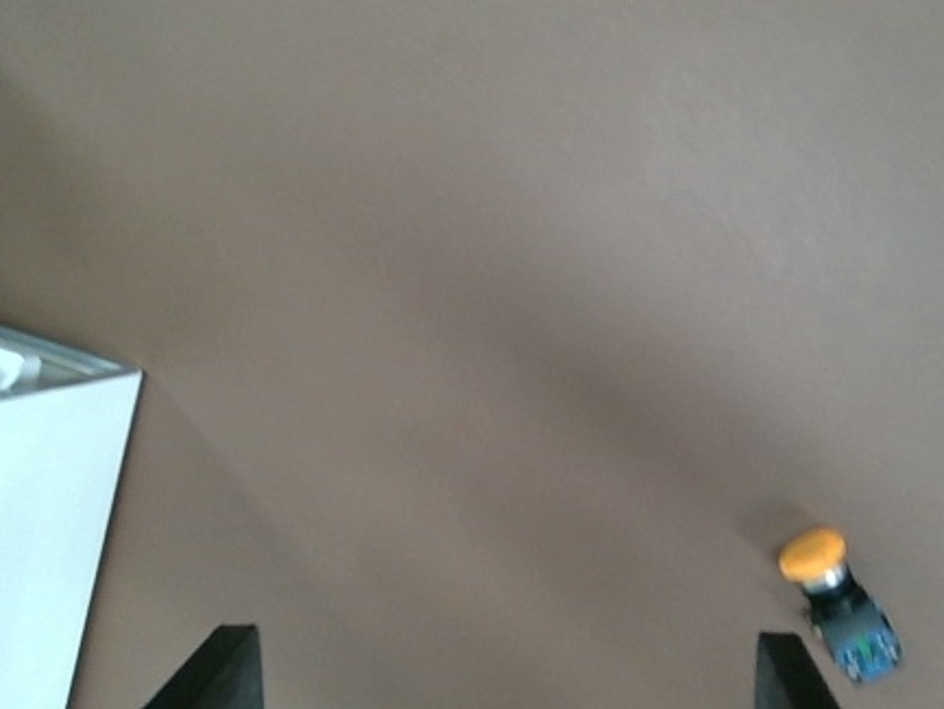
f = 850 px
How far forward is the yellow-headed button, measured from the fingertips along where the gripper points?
About 29.2 cm

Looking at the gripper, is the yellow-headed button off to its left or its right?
Right

